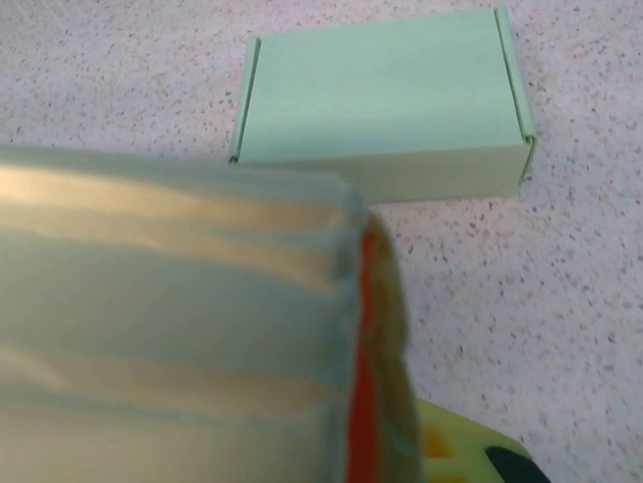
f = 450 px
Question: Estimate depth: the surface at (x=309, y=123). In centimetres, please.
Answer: 23.6 centimetres

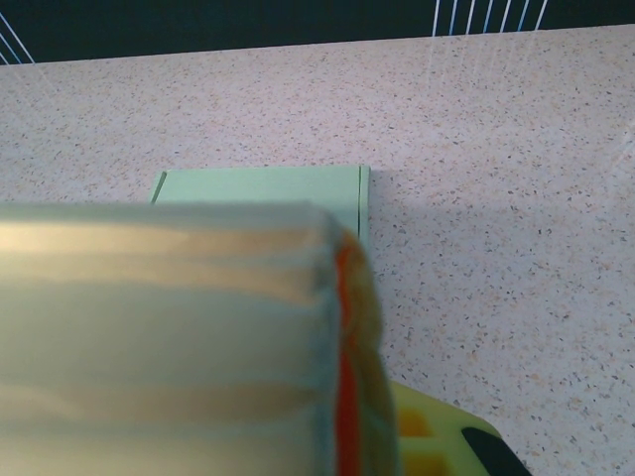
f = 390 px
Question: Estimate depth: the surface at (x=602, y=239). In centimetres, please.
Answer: 26.0 centimetres

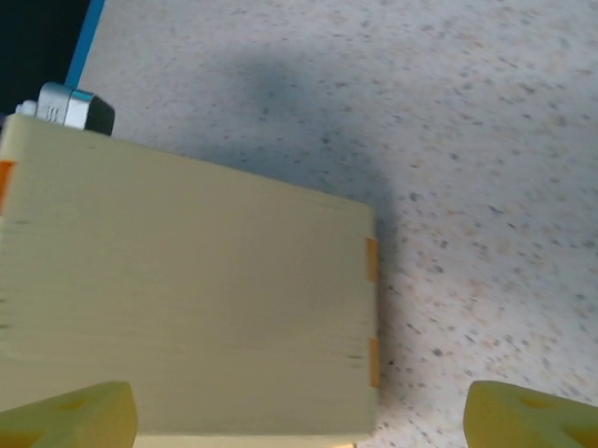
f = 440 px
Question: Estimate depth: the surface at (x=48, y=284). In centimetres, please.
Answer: 13.3 centimetres

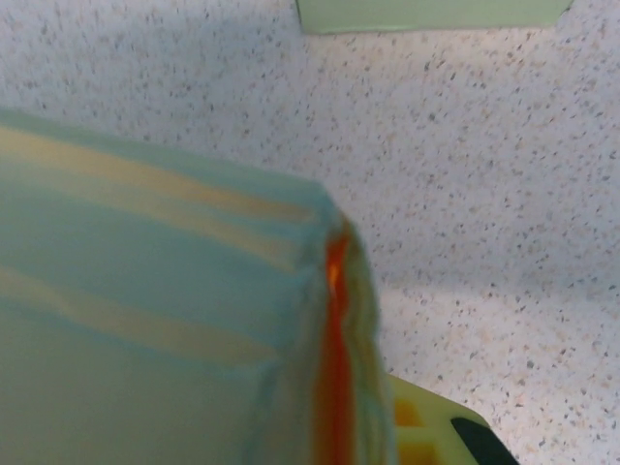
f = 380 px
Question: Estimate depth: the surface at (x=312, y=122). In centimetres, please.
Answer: 22.5 centimetres

